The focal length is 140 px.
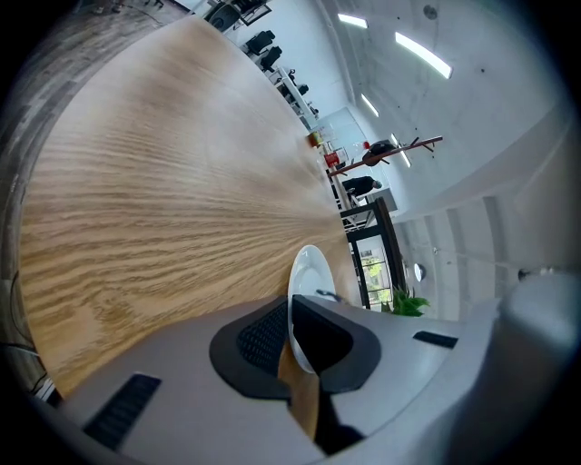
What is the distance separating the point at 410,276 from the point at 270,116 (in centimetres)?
717.9

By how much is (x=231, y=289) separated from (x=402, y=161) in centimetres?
562.9

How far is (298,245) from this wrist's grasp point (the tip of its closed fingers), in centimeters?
7.0

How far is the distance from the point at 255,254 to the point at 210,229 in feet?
0.137

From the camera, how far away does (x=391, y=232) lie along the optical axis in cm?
66.0

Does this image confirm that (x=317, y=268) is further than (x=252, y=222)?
Yes

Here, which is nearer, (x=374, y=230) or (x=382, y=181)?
(x=374, y=230)

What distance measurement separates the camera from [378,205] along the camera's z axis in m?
0.695

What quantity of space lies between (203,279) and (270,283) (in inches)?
2.44

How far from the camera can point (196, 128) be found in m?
0.082

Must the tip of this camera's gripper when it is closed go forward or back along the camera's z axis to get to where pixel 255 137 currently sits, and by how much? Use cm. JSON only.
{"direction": "forward", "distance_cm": 4.8}

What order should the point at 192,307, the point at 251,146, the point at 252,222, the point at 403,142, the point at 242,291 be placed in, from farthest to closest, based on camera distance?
the point at 403,142
the point at 251,146
the point at 252,222
the point at 242,291
the point at 192,307

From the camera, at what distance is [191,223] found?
69mm

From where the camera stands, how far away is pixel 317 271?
18.2 centimetres

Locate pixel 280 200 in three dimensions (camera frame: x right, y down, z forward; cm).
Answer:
(-1.1, -3.8, 16.6)

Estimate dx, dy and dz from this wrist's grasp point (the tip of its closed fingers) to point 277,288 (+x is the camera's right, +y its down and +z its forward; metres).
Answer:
(-0.019, 0.003, 0.019)

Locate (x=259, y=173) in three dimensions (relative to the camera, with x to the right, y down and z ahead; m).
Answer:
(-0.033, -0.063, 0.144)

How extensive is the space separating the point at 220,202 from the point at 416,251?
6.661 meters

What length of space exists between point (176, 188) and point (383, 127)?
603.7 cm

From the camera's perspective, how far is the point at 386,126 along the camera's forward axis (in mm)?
3494

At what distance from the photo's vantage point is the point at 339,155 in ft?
1.578

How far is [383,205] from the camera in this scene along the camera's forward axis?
67.6cm

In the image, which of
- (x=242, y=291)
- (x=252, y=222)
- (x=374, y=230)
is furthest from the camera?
(x=374, y=230)

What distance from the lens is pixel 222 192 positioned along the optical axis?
9.5cm

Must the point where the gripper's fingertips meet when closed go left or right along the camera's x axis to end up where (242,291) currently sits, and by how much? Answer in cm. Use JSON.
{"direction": "left", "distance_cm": 4.0}

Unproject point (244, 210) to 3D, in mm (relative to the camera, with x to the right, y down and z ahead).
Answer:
(-37, -17, 111)

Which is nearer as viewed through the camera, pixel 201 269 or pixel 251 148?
pixel 201 269
